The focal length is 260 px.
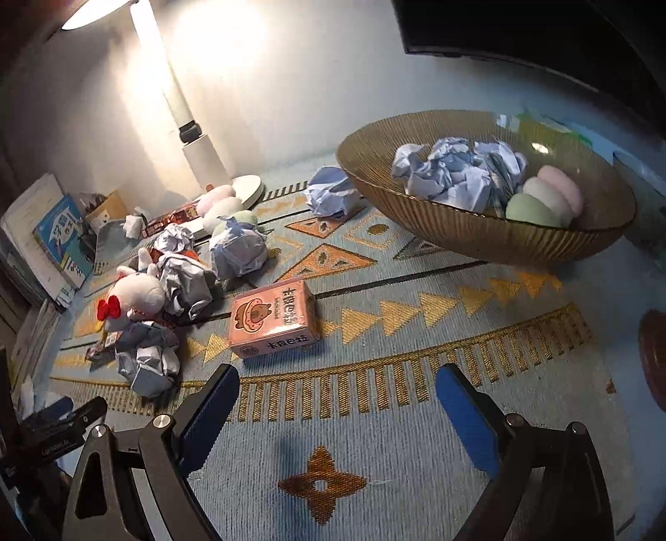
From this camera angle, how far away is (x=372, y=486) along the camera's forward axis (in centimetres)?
9.8

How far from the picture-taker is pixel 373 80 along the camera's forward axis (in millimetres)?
297

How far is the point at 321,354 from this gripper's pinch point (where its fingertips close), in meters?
0.027

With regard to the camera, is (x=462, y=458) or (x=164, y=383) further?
(x=164, y=383)

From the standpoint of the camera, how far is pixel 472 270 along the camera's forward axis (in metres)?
0.168

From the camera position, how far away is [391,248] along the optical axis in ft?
0.663

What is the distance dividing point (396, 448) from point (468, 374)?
0.056 metres

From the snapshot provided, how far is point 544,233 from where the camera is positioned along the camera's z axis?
8.3 cm

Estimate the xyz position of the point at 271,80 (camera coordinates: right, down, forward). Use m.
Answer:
(-0.101, -0.336, 0.289)

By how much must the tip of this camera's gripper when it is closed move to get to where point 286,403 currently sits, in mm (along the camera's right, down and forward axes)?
(-30, 27, 9)

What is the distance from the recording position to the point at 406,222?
141 mm

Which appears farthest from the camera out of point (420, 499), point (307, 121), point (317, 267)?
point (307, 121)

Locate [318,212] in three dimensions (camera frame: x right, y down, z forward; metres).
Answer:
(-0.017, -0.081, 0.245)

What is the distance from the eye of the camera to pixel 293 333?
14.9 centimetres

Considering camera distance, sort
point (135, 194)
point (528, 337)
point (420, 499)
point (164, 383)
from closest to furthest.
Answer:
point (420, 499) < point (528, 337) < point (164, 383) < point (135, 194)

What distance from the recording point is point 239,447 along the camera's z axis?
0.407 feet

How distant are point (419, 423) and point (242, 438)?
101 millimetres

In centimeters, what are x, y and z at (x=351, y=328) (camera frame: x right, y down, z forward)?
(1.0, 2.1, 16.3)

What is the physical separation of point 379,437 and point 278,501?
0.065 meters

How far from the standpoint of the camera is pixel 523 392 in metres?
0.105

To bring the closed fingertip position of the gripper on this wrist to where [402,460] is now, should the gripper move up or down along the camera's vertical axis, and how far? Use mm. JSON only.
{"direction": "down", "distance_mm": 45}

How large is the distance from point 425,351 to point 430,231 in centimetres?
6.7

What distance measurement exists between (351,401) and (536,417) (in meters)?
0.106

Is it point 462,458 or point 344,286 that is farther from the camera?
point 344,286

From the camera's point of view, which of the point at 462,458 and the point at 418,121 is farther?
the point at 418,121

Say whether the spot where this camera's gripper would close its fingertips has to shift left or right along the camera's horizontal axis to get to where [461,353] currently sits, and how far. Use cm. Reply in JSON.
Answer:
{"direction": "right", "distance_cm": 7.1}

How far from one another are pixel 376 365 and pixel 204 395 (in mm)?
93
